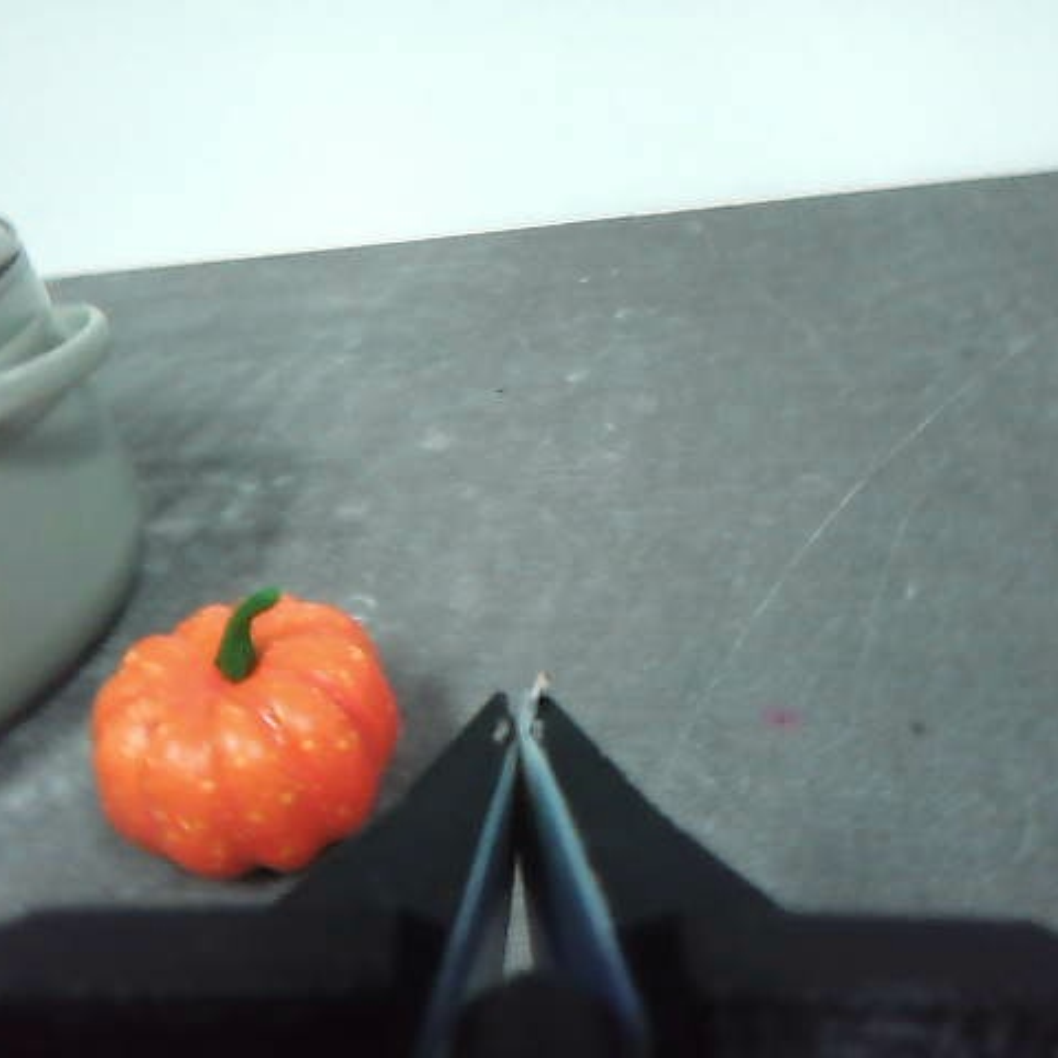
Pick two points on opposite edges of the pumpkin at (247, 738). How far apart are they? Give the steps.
True size ≈ 8.0 cm
Opposite edges: (93, 763), (397, 715)
Size in pixels = sqrt((397 - 93)^2 + (763 - 715)^2) = 308 px
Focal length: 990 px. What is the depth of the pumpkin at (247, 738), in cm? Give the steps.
Depth = focal length * true size / size in pixels = 990 * 8.0 / 308 = 25.7 cm
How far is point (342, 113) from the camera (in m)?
0.74
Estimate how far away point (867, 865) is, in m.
0.25
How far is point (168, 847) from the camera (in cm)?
25.7
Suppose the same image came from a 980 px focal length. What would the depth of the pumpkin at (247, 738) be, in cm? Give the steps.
Depth = focal length * true size / size in pixels = 980 * 8.0 / 308 = 25.5 cm
